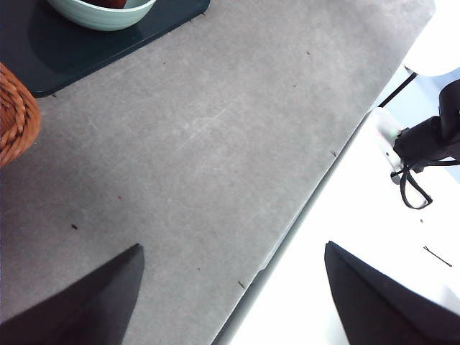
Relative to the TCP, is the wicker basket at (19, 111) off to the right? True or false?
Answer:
False.
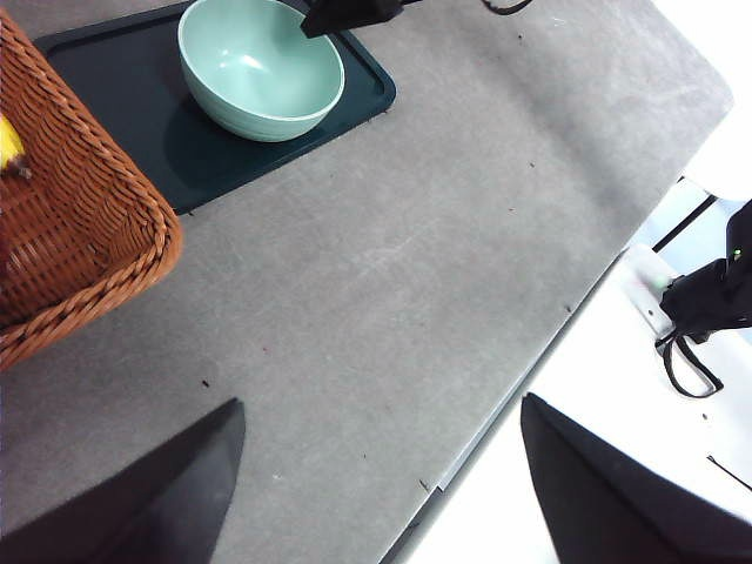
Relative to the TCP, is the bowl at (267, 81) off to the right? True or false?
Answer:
False.
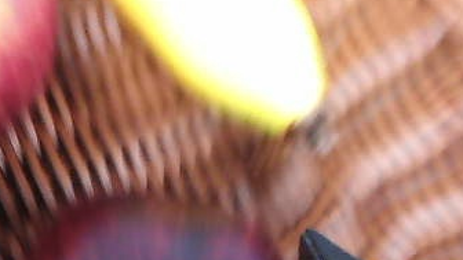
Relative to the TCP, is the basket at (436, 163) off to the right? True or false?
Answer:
True.
